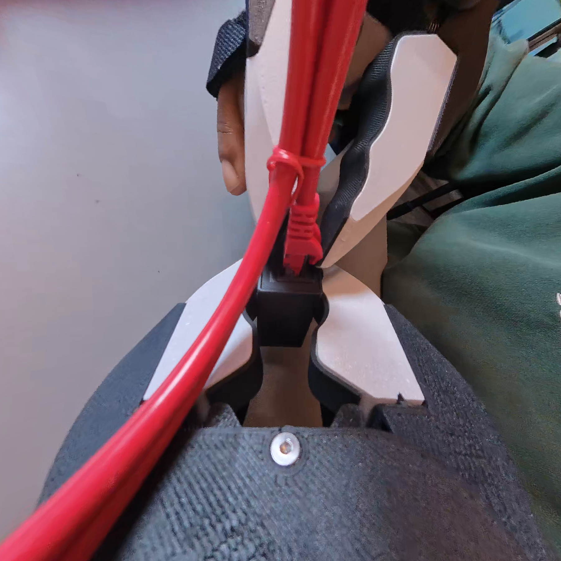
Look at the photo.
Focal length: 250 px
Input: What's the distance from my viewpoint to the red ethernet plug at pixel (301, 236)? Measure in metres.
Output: 0.08 metres
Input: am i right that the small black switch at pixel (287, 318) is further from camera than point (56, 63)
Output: Nope
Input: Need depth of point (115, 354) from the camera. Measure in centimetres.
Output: 12 centimetres
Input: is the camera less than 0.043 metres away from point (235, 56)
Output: Nope
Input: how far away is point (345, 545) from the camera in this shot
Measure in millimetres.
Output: 39 millimetres
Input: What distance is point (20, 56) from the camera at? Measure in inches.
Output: 5 inches
